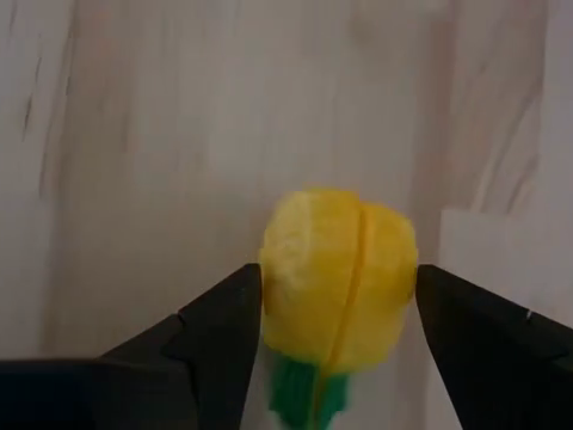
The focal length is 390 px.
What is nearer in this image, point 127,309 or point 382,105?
point 127,309

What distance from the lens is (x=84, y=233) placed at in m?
0.127

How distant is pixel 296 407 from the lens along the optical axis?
0.112m

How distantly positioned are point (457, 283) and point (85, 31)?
136 millimetres

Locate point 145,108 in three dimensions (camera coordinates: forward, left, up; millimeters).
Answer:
(132, 47, 36)

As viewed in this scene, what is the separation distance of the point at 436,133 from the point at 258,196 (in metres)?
0.077

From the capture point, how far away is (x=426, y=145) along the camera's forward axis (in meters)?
0.153

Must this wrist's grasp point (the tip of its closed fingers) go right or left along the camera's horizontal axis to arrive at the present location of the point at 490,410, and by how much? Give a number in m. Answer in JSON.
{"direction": "right", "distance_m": 0.023}

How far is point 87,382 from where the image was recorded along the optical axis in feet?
0.117

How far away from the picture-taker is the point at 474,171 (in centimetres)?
15.8

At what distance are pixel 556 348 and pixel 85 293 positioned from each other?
12.8cm

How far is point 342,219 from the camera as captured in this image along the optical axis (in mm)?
104

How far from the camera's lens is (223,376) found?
0.073 meters

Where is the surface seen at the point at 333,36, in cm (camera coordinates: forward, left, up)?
(14.6, -1.8, 6.8)

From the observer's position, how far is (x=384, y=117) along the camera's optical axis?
0.150m

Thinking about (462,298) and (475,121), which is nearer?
(462,298)

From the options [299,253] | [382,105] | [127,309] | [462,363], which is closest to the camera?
[462,363]

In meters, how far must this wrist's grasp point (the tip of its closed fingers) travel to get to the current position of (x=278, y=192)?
0.046

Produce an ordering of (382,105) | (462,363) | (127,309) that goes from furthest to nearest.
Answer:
(382,105)
(127,309)
(462,363)

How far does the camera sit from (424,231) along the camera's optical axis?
0.500 ft

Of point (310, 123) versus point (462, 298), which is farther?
point (310, 123)

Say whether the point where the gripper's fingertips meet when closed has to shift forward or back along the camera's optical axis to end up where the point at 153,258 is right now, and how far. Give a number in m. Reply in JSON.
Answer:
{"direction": "forward", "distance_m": 0.023}

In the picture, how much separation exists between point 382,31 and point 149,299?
13.2 cm

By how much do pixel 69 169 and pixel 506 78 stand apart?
17.4 centimetres

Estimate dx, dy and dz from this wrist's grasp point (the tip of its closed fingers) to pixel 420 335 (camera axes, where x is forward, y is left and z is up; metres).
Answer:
(0.042, -0.038, -0.028)

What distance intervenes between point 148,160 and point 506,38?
0.156 meters

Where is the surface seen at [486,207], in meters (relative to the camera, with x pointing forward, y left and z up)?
(0.159, -0.084, 0.003)
